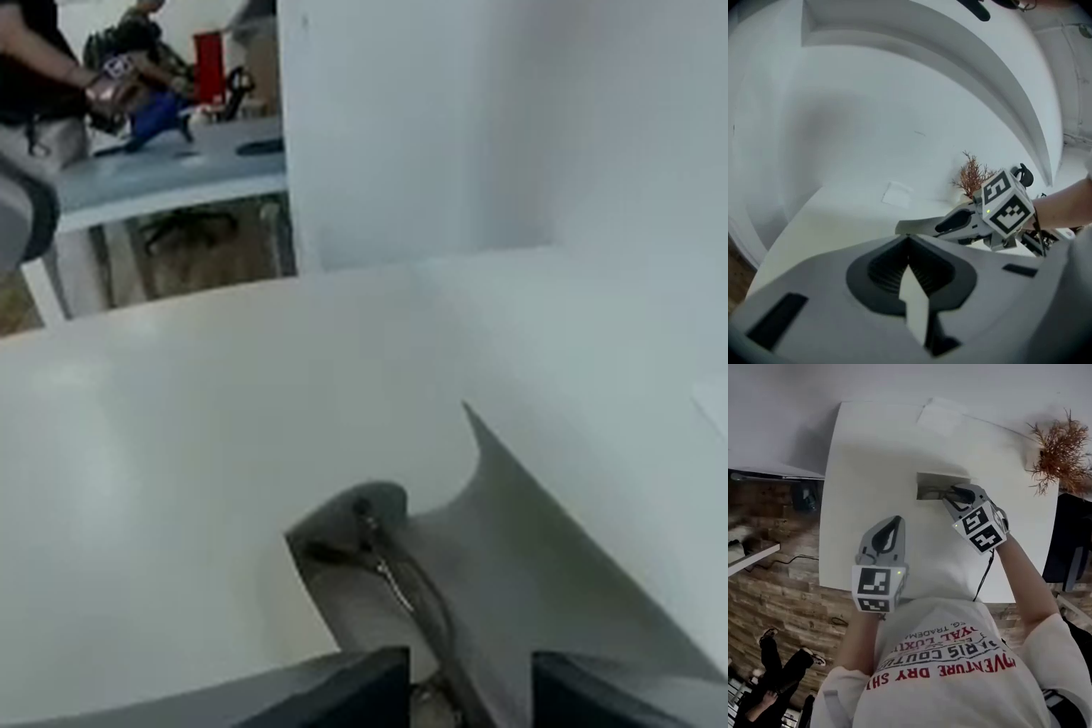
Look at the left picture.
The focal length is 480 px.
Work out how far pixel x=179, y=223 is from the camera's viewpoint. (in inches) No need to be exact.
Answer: 99 inches, roughly.
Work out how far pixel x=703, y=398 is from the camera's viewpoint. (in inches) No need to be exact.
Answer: 9 inches, roughly.
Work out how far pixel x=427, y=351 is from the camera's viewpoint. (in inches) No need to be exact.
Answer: 12 inches, roughly.
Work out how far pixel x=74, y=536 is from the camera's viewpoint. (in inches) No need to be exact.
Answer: 8 inches, roughly.
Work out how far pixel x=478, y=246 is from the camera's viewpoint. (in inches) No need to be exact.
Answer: 24 inches, roughly.
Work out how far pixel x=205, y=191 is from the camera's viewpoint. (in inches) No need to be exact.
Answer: 39 inches, roughly.
